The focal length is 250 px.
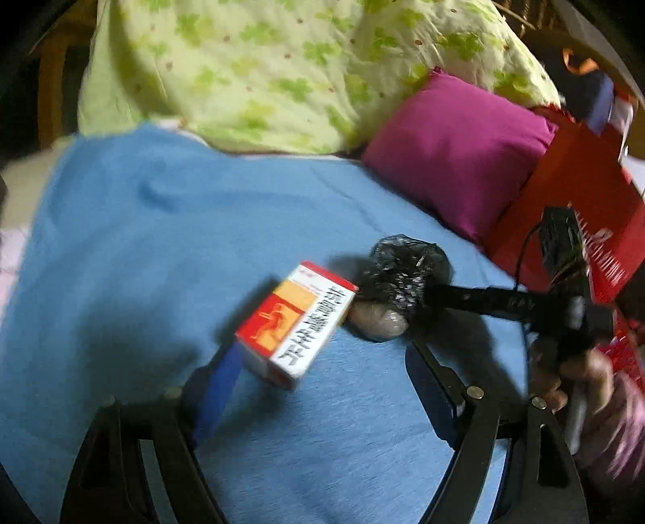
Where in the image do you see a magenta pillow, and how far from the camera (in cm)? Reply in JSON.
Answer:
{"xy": [455, 149], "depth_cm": 35.6}

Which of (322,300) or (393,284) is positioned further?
(393,284)

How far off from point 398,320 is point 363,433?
9.0 cm

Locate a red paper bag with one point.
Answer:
(564, 193)

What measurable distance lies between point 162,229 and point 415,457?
33.4 cm

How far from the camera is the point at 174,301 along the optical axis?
7.21 inches

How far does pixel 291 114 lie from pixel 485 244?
0.563 metres

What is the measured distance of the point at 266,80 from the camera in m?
0.520

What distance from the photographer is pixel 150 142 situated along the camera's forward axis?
0.921ft

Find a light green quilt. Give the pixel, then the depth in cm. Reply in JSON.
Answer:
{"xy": [262, 68], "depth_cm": 50.1}

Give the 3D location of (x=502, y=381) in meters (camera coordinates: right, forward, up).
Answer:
(0.191, 0.191, -0.112)

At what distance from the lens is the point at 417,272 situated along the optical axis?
20.4cm

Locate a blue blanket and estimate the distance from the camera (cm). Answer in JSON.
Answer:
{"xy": [161, 242], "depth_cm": 22.9}

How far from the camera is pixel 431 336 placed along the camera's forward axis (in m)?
0.215

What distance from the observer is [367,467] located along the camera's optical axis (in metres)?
0.128

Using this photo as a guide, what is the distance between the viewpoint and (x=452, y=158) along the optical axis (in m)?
0.362

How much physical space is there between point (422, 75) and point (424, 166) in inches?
14.13

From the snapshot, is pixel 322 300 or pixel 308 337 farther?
pixel 322 300

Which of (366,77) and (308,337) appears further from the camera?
(366,77)

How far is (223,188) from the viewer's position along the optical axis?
0.322 meters

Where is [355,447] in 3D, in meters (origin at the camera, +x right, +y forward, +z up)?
(0.023, 0.138, -0.117)
